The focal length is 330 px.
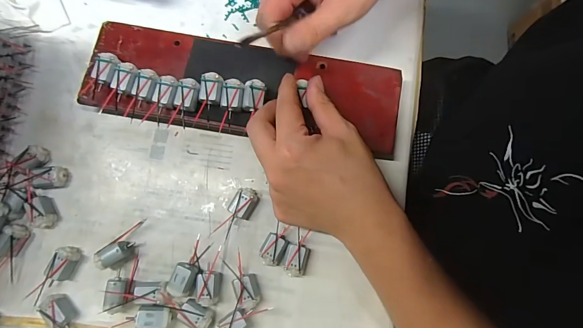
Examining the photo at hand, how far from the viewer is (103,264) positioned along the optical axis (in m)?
0.290

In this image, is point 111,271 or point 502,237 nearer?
point 111,271

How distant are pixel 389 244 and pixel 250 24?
0.259 metres

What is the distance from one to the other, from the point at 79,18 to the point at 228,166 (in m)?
0.226

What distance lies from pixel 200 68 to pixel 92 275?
0.695 ft

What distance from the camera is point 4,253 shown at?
29.1cm

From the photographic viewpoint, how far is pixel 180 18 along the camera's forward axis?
13.82 inches

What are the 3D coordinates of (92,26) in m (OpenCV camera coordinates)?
(-0.208, -0.144, 0.348)

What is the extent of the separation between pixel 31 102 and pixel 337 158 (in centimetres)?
31.1

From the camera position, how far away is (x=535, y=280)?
31.5 cm

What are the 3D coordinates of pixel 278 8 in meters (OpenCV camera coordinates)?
(-0.011, -0.122, 0.263)

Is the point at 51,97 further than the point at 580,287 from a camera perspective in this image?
Yes

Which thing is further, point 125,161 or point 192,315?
point 125,161

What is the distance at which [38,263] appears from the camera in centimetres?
30.4

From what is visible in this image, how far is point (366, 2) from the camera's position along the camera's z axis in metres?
0.258

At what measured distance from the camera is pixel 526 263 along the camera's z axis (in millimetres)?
323

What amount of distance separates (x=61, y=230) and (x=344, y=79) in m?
0.296

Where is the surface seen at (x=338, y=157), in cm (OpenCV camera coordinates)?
(3.4, -0.4, 23.9)

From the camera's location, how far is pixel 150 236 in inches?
12.22

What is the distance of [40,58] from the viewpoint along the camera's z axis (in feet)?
1.116

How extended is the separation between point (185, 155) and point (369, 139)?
0.175 meters
